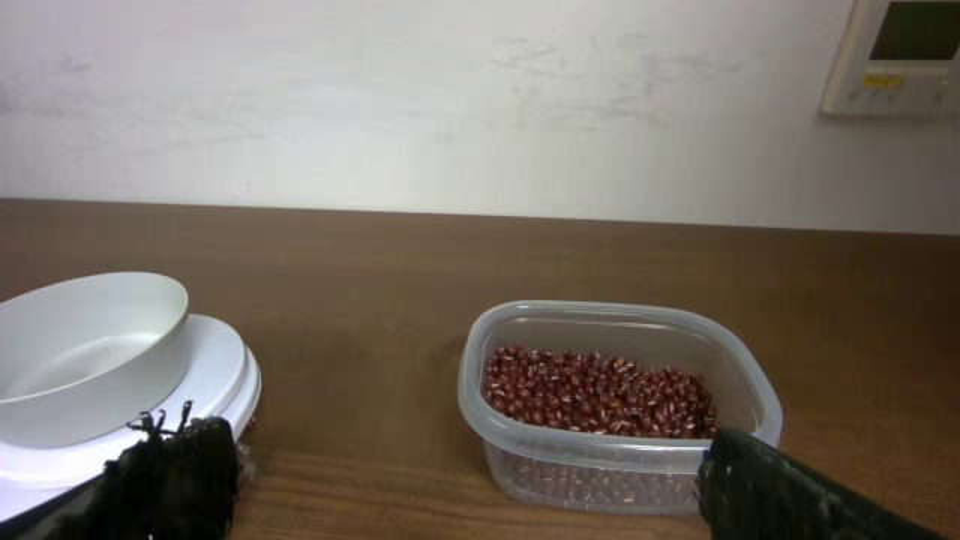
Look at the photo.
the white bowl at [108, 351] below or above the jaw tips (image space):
above
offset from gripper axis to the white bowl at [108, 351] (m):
0.246 to the left and 0.112 down
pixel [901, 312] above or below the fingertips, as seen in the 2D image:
above
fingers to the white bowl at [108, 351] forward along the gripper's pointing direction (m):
0.196
